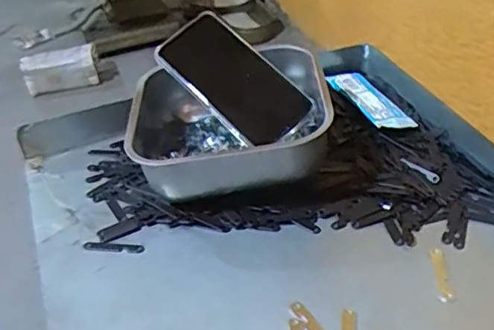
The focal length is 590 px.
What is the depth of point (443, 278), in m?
0.449
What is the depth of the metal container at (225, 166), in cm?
55.0
